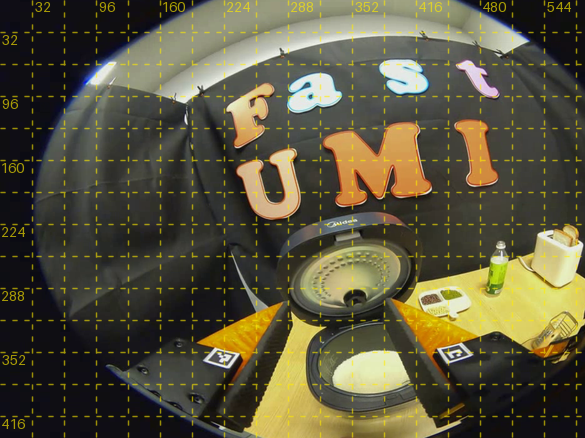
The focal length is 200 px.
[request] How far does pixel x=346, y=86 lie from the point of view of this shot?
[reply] Around 0.611 m.
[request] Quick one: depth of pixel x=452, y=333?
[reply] Around 0.063 m.
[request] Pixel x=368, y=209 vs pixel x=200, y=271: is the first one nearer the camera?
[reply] Yes.
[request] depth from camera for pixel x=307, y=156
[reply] Around 0.733 m.
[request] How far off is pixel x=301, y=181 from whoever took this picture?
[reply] Around 0.769 m.
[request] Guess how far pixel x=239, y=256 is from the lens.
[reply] Around 1.063 m.
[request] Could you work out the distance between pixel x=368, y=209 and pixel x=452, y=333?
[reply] Around 0.651 m.
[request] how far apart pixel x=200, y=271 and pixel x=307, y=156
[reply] Around 0.727 m.
